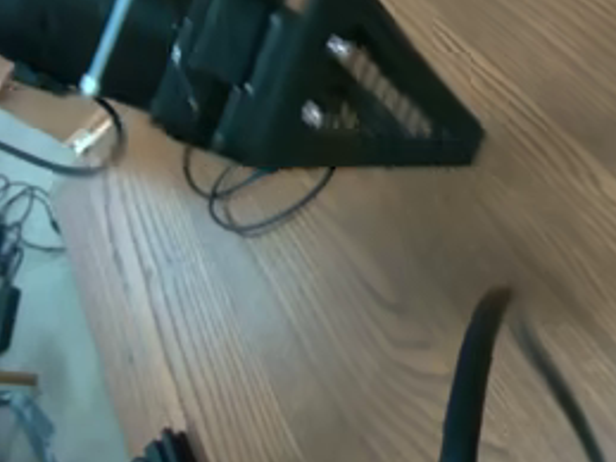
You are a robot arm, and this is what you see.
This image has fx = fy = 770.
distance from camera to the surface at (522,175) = 51.0 cm
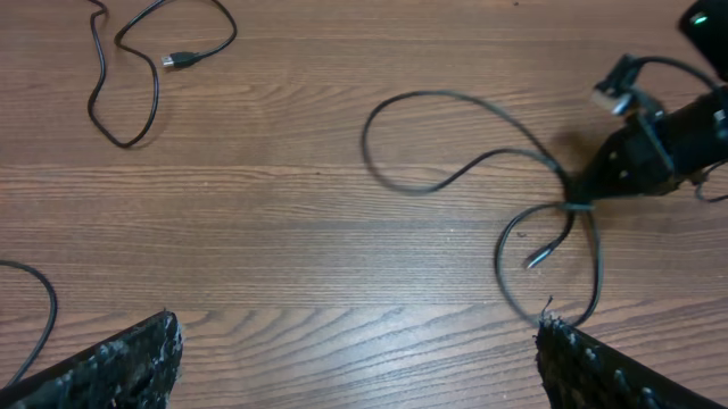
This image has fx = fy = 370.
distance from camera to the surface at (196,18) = 52.3 cm
